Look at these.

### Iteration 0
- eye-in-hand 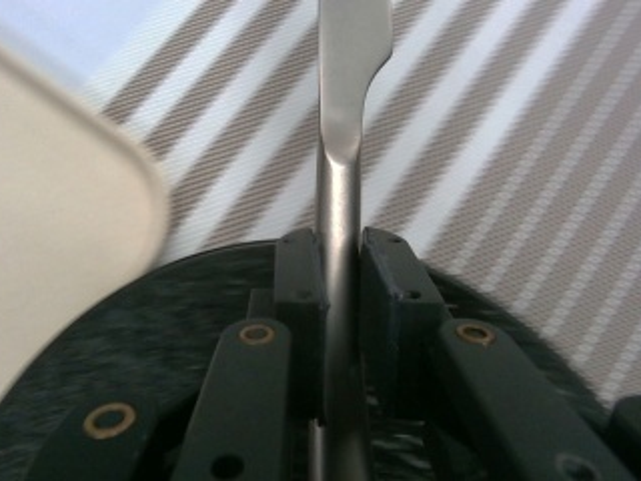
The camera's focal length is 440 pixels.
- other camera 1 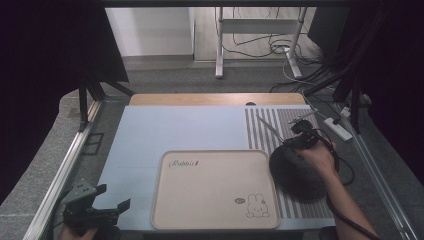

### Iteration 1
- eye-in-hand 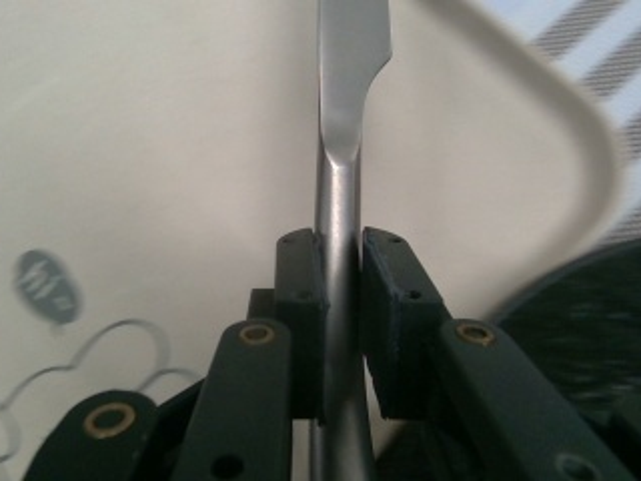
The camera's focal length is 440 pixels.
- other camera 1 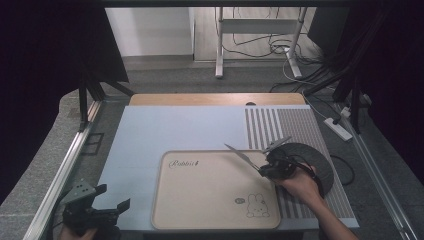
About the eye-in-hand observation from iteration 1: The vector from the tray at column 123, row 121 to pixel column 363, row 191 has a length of 3.8 in.
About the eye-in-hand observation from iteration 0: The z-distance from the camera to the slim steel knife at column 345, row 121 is 4.6 in.
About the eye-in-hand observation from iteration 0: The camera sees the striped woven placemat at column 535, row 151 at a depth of 6.7 in.
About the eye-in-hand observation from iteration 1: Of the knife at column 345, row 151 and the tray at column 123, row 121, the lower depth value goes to the knife.
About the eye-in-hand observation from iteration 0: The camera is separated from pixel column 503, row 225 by 6.5 in.
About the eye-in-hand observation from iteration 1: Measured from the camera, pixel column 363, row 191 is 6.2 in away.
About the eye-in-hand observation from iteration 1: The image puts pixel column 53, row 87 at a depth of 6.6 in.
